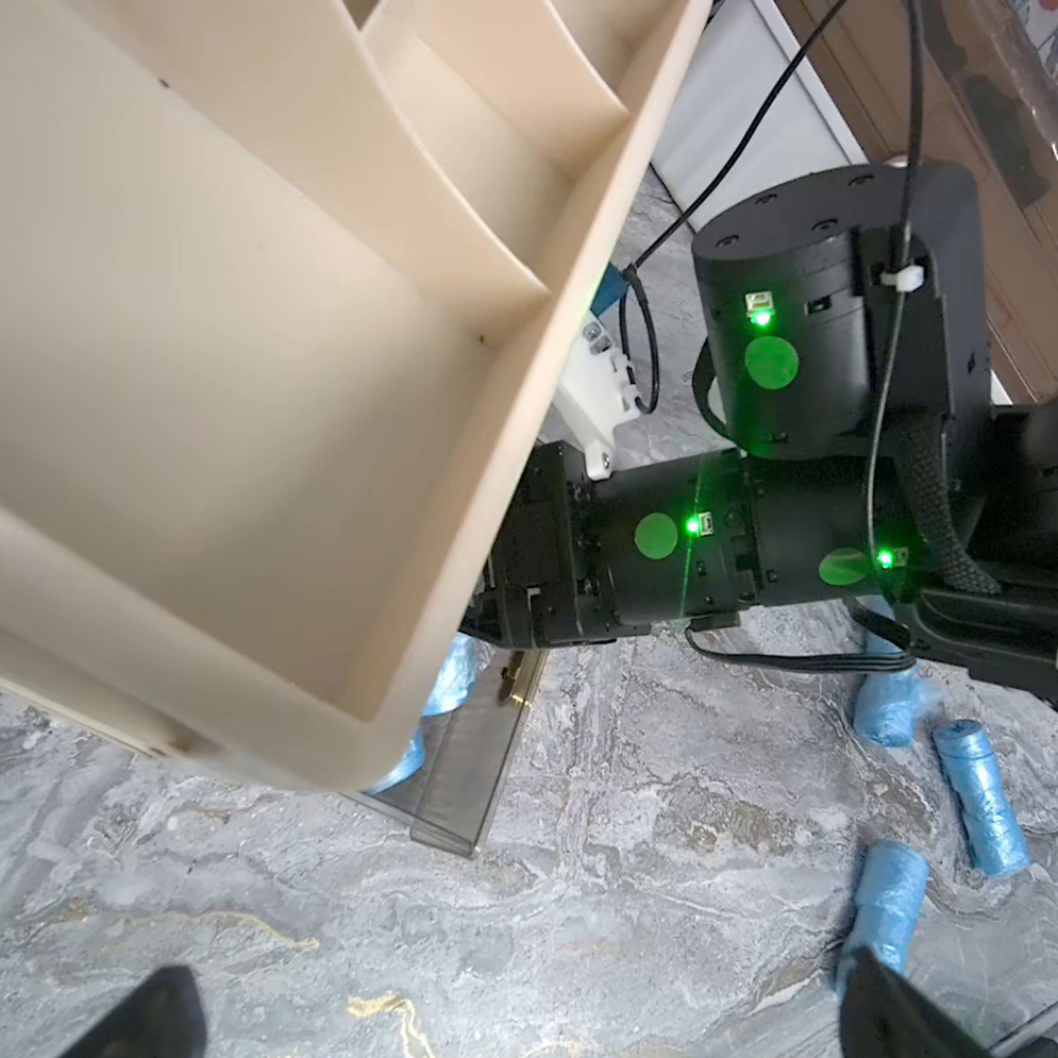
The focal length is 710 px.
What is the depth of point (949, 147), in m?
0.420
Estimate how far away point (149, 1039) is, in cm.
8.5
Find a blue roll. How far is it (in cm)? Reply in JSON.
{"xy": [964, 746], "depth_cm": 55.7}
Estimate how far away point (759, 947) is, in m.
0.454
